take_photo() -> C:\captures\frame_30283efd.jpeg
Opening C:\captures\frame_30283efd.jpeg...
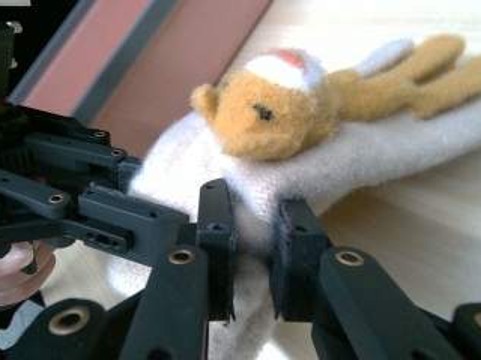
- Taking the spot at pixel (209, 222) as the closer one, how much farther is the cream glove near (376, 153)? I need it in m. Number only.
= 0.028
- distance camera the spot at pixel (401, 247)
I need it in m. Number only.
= 0.153
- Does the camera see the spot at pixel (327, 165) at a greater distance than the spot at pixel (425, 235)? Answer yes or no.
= No
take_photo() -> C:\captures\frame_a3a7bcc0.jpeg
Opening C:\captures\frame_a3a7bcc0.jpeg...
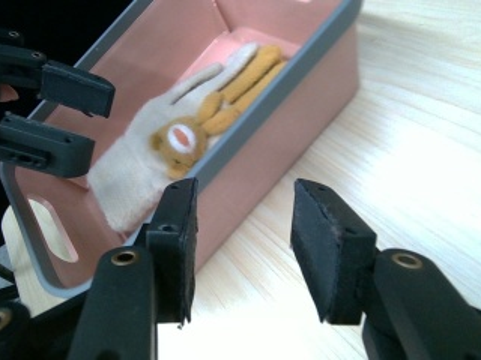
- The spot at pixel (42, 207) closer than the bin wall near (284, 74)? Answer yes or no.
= No
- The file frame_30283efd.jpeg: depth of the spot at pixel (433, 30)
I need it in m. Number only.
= 0.196
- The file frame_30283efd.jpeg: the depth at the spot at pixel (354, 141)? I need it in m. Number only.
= 0.101
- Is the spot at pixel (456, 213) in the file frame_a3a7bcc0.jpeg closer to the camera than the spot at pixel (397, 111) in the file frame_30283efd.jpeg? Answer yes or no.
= No
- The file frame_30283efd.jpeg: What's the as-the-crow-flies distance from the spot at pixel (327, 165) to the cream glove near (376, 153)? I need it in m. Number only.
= 0.017
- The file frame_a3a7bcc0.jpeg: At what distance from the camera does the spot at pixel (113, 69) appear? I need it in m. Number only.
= 0.303
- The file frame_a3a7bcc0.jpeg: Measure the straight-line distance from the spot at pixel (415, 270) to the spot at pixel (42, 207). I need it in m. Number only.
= 0.395
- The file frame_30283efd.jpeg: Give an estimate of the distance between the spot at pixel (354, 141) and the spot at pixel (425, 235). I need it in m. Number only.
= 0.077
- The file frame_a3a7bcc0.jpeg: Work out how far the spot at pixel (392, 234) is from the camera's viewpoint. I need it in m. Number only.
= 0.208
